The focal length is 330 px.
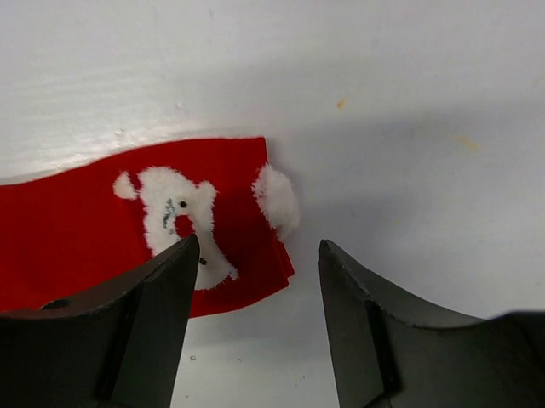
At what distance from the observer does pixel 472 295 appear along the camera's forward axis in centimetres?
18.5

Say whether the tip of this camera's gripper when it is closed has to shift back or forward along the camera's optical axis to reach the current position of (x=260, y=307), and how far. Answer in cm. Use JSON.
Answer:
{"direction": "forward", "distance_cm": 2.7}

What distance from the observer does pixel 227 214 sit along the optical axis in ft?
0.53

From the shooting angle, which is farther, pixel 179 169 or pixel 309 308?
pixel 309 308

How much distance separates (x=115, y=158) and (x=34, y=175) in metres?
0.04

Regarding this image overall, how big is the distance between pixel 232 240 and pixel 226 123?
5.7 centimetres

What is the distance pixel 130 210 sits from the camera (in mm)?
160

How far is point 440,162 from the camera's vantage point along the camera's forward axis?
0.17 meters

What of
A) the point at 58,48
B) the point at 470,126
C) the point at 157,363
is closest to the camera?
the point at 157,363

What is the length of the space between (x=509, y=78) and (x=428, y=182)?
0.220ft

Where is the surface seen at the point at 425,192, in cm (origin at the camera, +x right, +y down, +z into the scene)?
(8.1, -0.7, 17.5)

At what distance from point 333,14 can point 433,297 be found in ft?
0.52

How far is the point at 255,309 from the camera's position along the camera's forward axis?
176 mm

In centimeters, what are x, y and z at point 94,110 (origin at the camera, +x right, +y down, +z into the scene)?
(-8.4, -4.5, 15.6)

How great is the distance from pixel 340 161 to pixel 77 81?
131mm

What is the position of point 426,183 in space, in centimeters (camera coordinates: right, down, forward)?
(8.1, -1.2, 17.4)

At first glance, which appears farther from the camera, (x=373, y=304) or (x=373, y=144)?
(x=373, y=144)

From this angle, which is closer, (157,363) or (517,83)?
(157,363)

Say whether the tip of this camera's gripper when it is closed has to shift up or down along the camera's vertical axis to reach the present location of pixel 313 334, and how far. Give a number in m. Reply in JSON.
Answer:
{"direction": "down", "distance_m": 0.052}

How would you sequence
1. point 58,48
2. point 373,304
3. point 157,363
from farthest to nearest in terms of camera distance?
point 58,48 → point 157,363 → point 373,304

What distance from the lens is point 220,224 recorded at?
0.16 metres

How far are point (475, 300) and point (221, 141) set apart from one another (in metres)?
0.16

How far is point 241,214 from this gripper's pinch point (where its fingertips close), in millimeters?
20

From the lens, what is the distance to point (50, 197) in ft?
0.52

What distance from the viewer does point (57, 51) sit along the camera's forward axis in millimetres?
152

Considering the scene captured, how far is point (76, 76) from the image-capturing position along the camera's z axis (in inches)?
6.05

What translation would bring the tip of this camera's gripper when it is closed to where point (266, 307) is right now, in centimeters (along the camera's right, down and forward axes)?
(0.4, 3.6, 2.7)
